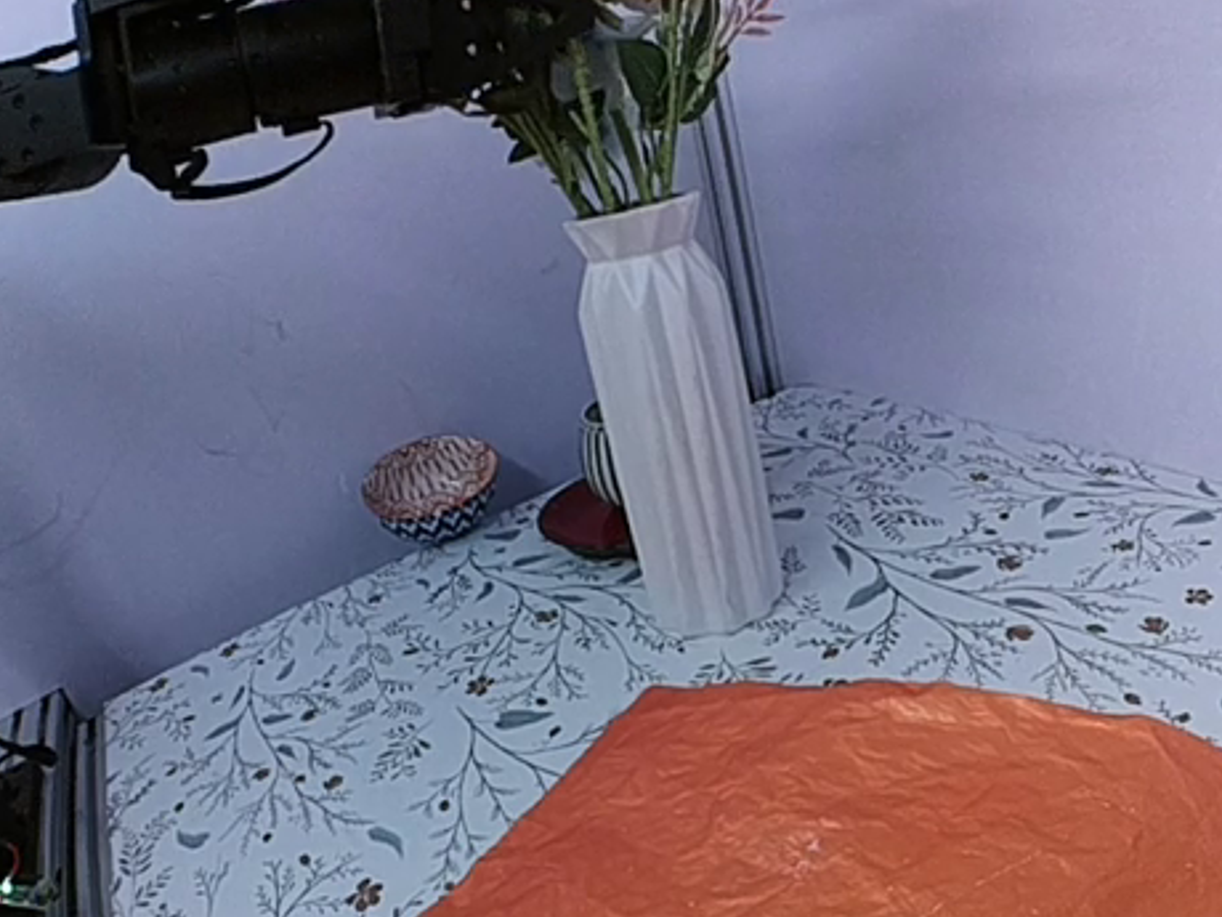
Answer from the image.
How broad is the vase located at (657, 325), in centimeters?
roughly 7.4 cm

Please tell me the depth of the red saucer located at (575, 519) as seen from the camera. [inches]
roughly 26.0 in

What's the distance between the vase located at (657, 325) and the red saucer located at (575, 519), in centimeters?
roughly 25.3 cm

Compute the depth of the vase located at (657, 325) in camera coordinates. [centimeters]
roughly 43.4 cm

